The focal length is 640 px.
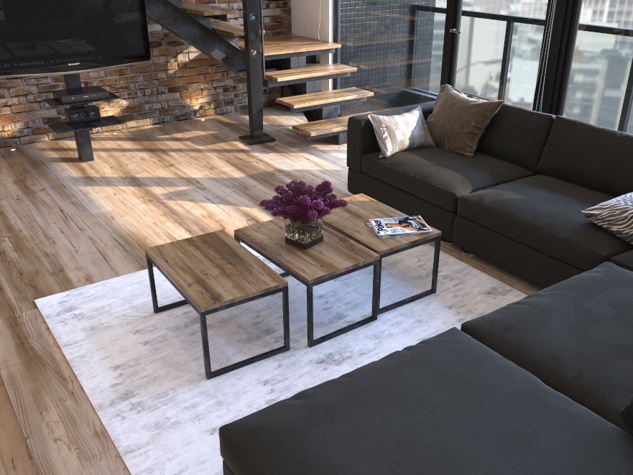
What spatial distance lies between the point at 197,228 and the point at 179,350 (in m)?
1.37

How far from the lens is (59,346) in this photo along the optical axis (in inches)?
114

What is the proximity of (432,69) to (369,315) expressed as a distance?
2.97 metres

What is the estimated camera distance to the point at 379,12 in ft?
18.9

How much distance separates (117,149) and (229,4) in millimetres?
1920

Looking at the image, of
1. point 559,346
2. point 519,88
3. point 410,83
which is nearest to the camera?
point 559,346

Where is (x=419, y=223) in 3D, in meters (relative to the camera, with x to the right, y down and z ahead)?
(0.52, -0.07, 3.23)

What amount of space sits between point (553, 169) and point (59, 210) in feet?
10.6

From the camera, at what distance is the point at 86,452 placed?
229 cm

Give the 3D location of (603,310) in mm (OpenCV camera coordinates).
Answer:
(1102, 281, 2418)

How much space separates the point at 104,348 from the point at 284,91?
15.1 feet

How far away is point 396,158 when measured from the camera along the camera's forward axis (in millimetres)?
4170

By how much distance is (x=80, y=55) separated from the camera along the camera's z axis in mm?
4901

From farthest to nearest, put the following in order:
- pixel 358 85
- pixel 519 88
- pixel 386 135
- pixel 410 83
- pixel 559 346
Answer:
pixel 358 85
pixel 410 83
pixel 519 88
pixel 386 135
pixel 559 346

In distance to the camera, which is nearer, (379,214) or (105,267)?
(379,214)

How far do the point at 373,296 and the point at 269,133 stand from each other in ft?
11.2

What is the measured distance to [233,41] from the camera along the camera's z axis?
5989 mm

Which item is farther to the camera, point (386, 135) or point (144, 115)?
point (144, 115)

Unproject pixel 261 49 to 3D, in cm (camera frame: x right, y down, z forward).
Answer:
(-51, -174, 596)

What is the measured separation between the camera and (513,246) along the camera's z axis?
3.37 metres

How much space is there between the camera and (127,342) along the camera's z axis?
291 cm

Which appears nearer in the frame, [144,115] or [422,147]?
[422,147]

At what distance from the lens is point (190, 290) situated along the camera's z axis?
2637 mm
